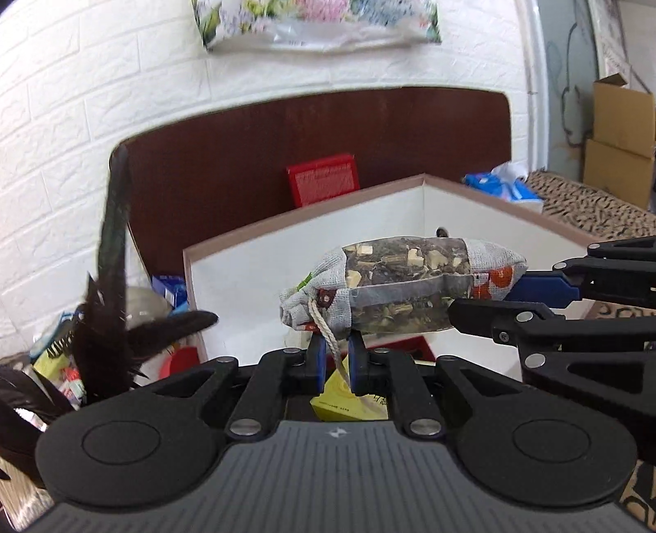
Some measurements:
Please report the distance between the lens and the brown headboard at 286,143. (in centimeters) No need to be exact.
~36 cm.

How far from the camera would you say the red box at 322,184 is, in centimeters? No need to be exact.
~37 cm.

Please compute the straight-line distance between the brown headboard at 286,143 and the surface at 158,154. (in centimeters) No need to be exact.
~16 cm.

